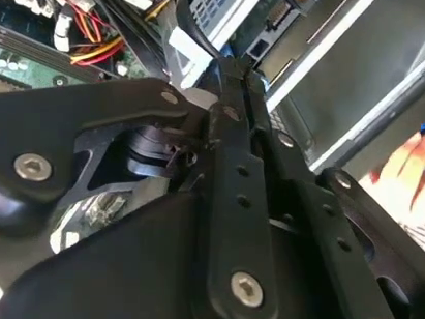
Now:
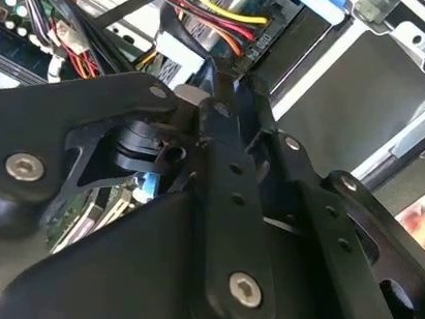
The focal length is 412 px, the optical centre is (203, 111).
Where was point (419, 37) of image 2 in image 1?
out of view
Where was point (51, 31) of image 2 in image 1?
out of view
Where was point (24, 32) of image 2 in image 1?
out of view
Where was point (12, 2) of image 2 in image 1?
out of view
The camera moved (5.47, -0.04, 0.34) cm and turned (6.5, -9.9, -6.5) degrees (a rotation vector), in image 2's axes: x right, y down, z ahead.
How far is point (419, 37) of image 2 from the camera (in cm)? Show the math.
Same point in image 1: out of view, so can't triangulate
Depth ≈ 14.3 cm
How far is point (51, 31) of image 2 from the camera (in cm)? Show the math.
Same point in image 1: out of view, so can't triangulate
Depth ≈ 24.5 cm
